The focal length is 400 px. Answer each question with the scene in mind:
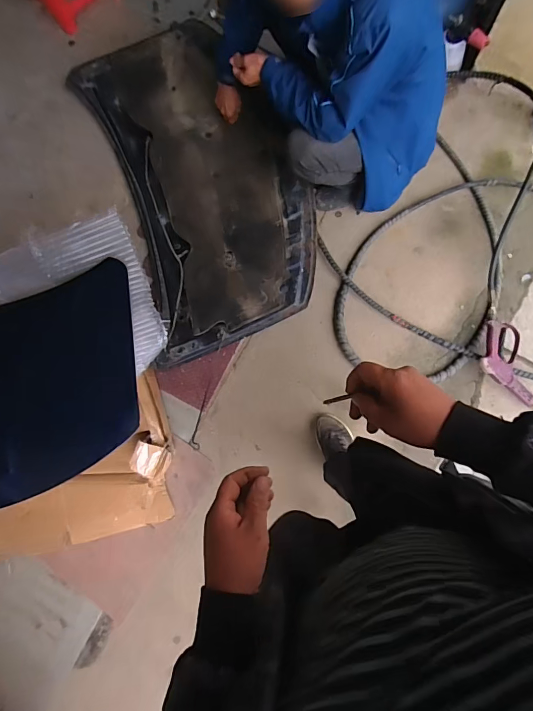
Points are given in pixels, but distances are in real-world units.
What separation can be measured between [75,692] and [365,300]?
170.5cm

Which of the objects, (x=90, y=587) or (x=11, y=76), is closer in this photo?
(x=90, y=587)

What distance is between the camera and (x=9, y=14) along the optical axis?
156.7 cm

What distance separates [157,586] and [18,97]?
78.05 inches

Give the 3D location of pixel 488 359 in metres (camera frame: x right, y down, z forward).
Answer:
(0.735, 0.014, 1.326)

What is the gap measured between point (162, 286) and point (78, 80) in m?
0.907

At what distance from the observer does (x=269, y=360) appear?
4.901 feet

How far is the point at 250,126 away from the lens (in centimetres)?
146.2

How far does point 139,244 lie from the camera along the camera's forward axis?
154.1cm

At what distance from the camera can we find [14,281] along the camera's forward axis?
4.448 feet

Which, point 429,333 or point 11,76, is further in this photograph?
point 11,76

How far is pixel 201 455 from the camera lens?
1448 millimetres

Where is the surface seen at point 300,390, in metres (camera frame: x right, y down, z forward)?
(0.125, 0.127, 1.468)

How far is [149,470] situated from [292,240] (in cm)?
95.1

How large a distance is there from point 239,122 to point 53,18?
0.903m

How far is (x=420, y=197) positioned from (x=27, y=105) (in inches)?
63.70

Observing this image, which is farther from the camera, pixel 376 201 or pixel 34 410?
pixel 34 410

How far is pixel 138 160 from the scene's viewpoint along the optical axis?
1565mm

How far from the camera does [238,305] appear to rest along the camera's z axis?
4.521 feet

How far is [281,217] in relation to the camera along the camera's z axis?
1.446m

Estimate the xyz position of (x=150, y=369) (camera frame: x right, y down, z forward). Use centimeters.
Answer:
(-41.9, 5.0, 144.6)
